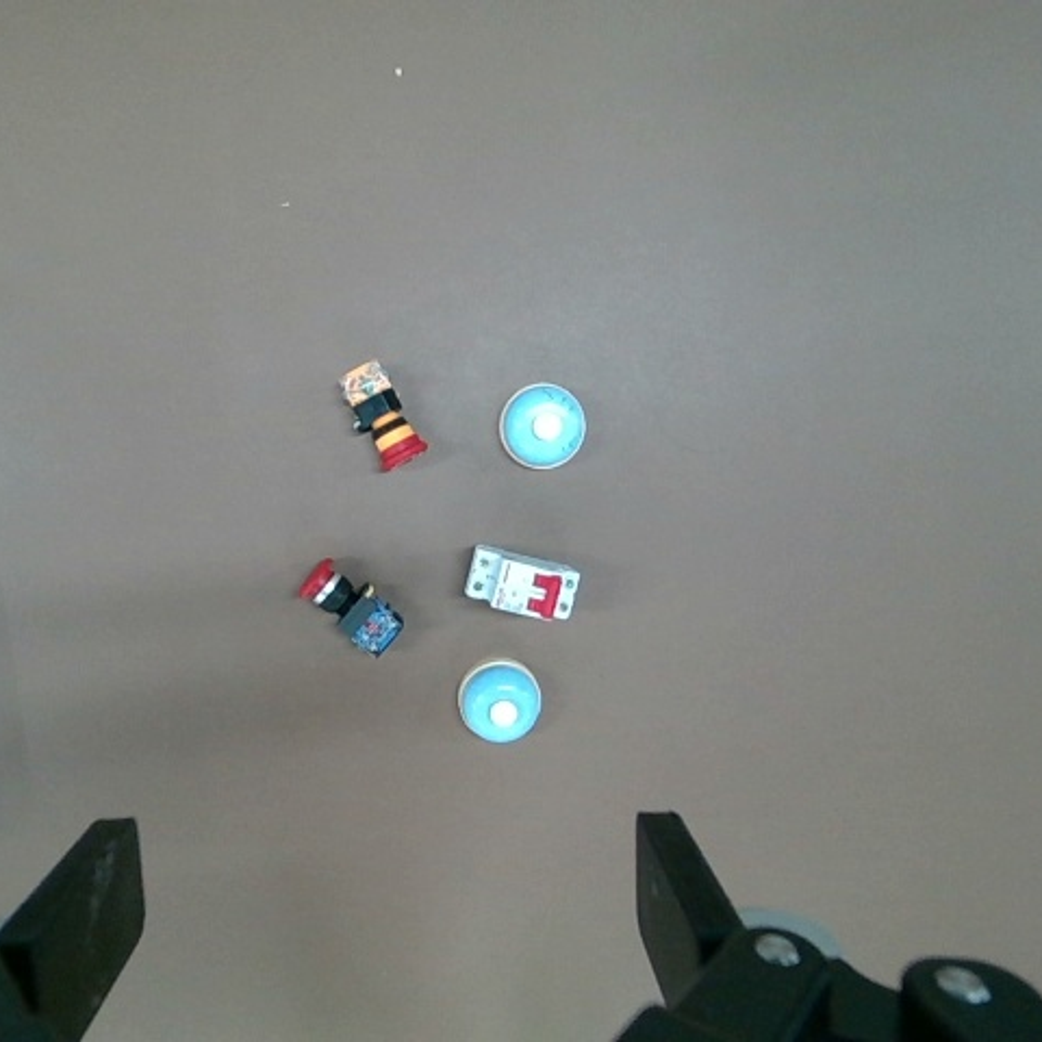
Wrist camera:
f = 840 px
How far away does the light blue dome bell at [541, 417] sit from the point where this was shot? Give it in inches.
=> 23.8 inches
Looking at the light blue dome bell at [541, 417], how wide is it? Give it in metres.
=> 0.061 metres
